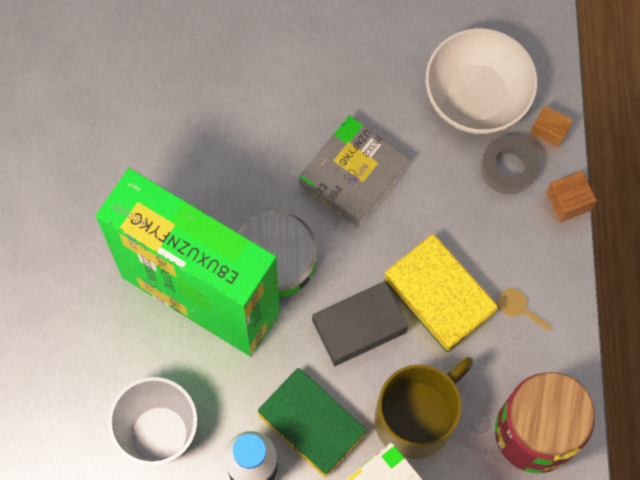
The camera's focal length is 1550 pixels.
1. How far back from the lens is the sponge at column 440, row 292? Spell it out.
one hundred fifty-five centimetres
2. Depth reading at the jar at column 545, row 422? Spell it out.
one hundred forty-three centimetres
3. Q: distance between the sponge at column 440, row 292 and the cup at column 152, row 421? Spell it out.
thirty-one centimetres
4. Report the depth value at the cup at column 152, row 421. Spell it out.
one hundred fifty-four centimetres
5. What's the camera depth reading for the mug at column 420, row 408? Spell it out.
one hundred fifty-five centimetres
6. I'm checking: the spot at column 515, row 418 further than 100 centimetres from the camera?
yep
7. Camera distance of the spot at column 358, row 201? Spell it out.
one hundred fifty-eight centimetres
